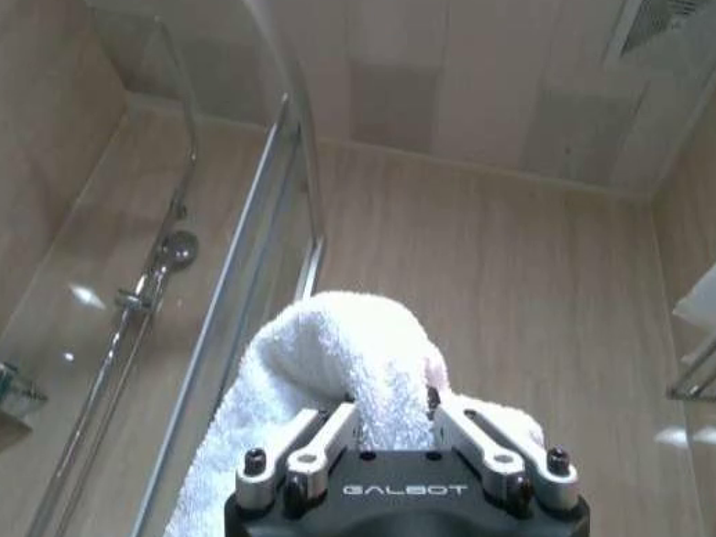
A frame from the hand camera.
Prompt: Which one is more distant from the lens: pixel <713, 53> or pixel <485, 165>?
Response: pixel <485, 165>

Prompt: For this image, determine the depth of pixel <629, 140>. (Unit: m) Roughly is fine. Digits only.
Response: 1.3

Prompt: Quick one: depth of pixel <71, 98>? (Unit: m) Roughly is fine. Digits only.
Response: 1.5

Prompt: Please tell me the depth of pixel <144, 238> as seen from the camera. (Unit: m) Roughly is fine. Digits only.
Response: 1.5

Prompt: the depth at pixel <363, 245>? (Unit: m) Roughly is fine. Digits only.
Response: 1.4

Prompt: camera to pixel <569, 330> distance pls
(Unit: m) Roughly is fine. Digits only.
Response: 1.3

Prompt: I want to know how far pixel <144, 238> is from pixel <569, 330>. (Unit: m) Roughly is fine. Digits only.
Response: 1.3

